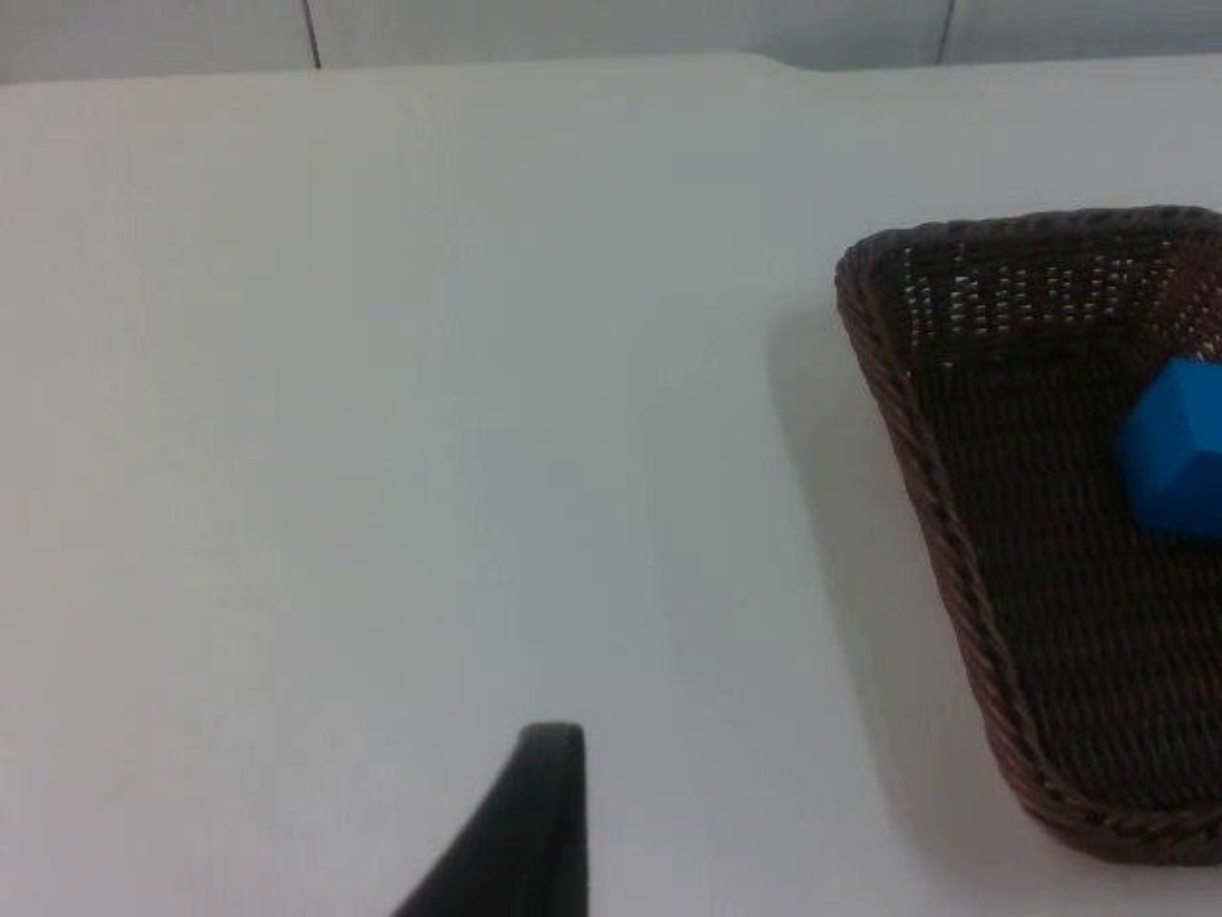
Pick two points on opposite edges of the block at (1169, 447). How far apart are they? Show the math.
True size ≈ 6.8 cm
Endpoints: (1169, 363), (1169, 533)
Size in pixels = 533 - 363 = 170 px
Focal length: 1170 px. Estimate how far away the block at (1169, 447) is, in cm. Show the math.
Distance = focal length × true size / size in pixels = 1170 × 6.8 / 170 = 46.8 cm
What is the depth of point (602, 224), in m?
0.632
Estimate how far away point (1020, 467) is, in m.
0.514
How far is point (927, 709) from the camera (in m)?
0.443
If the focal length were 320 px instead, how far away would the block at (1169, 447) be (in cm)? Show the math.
Distance = focal length × true size / size in pixels = 320 × 6.8 / 170 = 12.8 cm
